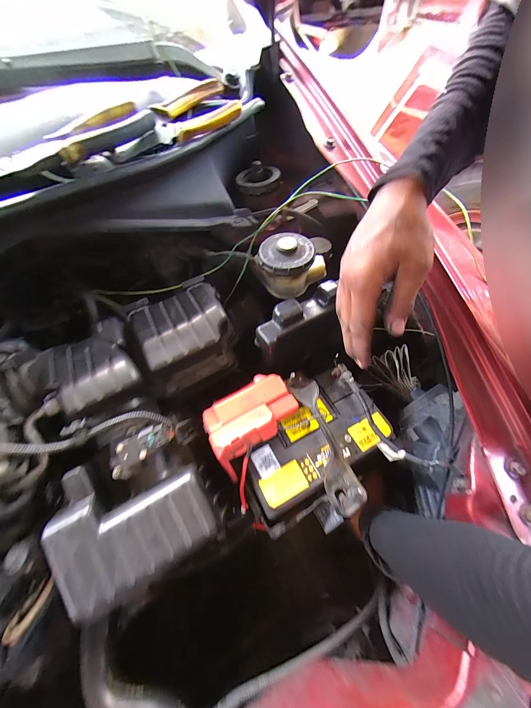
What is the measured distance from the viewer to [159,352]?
31.1 centimetres

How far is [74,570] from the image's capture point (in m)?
0.254

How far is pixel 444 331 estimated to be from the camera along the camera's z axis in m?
0.308

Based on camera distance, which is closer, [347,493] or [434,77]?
[347,493]

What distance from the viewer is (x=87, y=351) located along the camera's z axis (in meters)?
0.317

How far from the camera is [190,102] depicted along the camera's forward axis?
33.5 centimetres

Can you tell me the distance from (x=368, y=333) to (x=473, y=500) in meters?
0.191

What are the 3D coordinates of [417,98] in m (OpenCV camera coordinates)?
(0.539, -0.909, 0.946)

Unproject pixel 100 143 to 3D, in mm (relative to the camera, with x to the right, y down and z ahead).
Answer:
(-172, -220, 278)

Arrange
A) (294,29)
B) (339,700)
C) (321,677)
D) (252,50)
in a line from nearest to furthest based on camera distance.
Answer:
1. (339,700)
2. (321,677)
3. (252,50)
4. (294,29)

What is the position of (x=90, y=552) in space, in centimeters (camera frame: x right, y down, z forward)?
(-17.0, 19.3, 25.8)

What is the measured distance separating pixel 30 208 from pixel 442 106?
0.453 meters

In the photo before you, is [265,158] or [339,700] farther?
[265,158]

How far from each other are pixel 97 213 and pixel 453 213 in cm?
52.6

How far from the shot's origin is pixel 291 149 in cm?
51.3

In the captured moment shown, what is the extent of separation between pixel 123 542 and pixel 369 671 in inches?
10.30

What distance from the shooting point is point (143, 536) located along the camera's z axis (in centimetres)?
27.1

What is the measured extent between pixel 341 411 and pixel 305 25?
6.536 feet

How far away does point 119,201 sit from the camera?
349mm

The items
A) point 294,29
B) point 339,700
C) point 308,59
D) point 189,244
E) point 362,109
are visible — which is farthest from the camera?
point 308,59

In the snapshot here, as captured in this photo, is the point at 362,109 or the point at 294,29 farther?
the point at 294,29

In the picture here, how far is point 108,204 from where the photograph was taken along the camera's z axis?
34.9 centimetres

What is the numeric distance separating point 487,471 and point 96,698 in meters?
0.478
